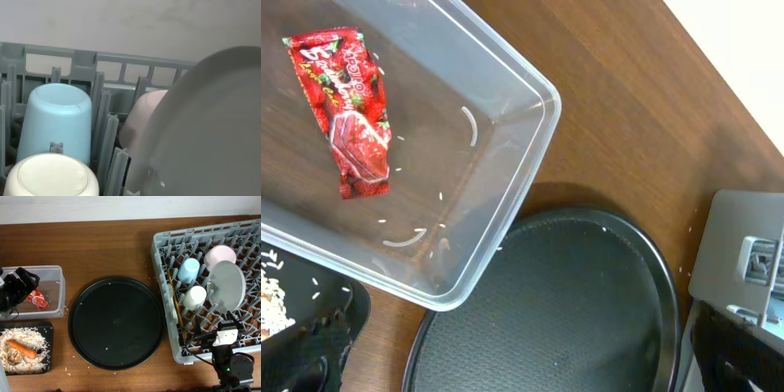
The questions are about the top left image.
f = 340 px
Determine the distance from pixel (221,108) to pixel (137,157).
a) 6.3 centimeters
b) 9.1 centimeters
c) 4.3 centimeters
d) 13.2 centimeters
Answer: b
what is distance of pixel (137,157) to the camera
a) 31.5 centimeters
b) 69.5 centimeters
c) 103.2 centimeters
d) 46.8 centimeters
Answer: a
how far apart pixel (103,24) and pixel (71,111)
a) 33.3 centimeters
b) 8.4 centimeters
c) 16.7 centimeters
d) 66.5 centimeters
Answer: a
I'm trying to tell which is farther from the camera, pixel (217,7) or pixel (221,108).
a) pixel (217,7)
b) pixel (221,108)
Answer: a
